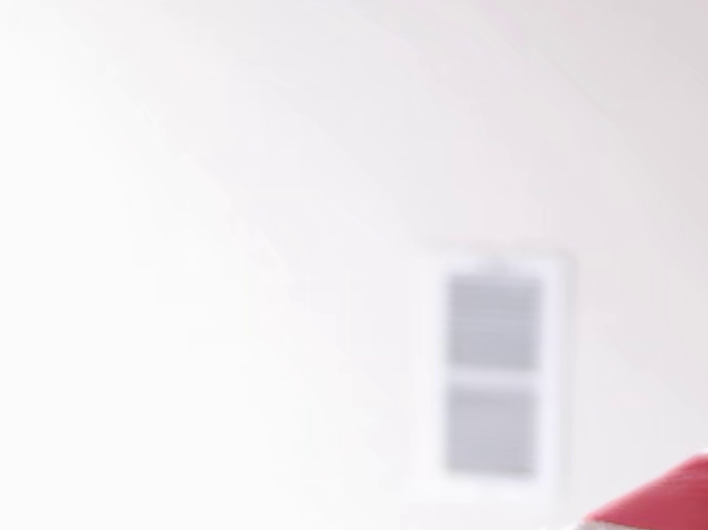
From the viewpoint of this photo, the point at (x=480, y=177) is 42.1 in away.
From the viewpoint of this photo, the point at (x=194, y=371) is 45.6 in away.
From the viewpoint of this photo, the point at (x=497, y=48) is 41.6 in away.
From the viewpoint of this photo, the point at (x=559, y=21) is 41.0 in away.
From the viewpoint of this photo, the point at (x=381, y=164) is 43.0 in away.
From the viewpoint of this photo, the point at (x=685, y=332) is 40.7 in away.
